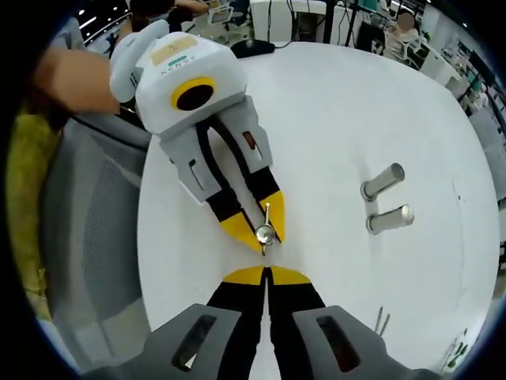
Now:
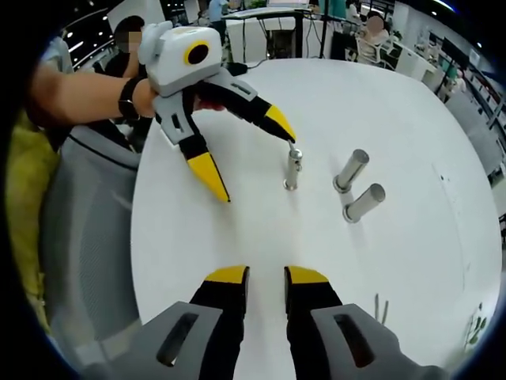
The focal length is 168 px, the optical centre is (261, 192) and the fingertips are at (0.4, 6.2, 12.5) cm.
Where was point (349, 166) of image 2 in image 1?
[382, 178]
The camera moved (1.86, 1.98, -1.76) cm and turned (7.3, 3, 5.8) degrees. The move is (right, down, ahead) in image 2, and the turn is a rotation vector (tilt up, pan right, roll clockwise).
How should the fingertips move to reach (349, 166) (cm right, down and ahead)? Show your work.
In image 1: (382, 178)
Lens distortion: too large to triangulate
Depth by eye: about 16.2 cm
Right of the camera: about 9.5 cm
Down from the camera: about -2.9 cm
From the fingertips = (right, down, depth) - fingertips = (9.5, -2.9, 16.2) - (0.4, 6.2, 12.5) = (9.1, -9.1, 3.7) cm
Would closing now pinch that exact spot? no
